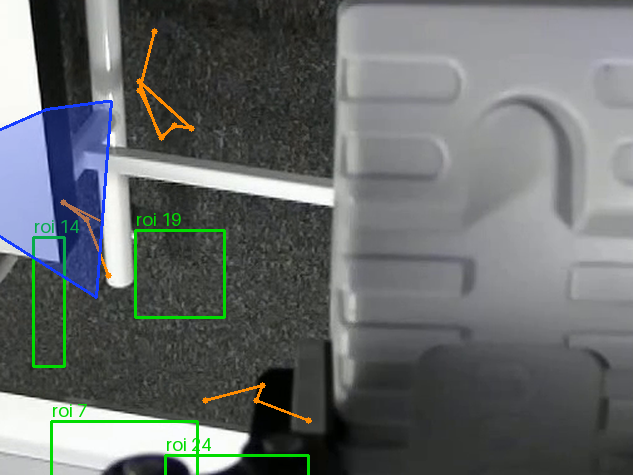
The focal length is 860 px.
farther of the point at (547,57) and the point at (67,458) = the point at (67,458)
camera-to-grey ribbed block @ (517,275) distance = 0.135 meters
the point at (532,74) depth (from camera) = 0.130 meters
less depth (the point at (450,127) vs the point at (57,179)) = the point at (450,127)
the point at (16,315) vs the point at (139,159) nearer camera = the point at (139,159)
